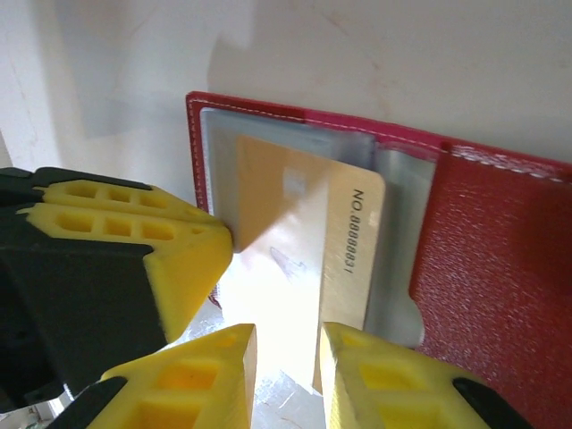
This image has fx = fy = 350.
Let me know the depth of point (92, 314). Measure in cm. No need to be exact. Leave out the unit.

10

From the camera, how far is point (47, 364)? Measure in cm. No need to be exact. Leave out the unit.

11

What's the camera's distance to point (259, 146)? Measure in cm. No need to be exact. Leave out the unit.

11

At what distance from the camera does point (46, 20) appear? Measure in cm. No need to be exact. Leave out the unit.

23

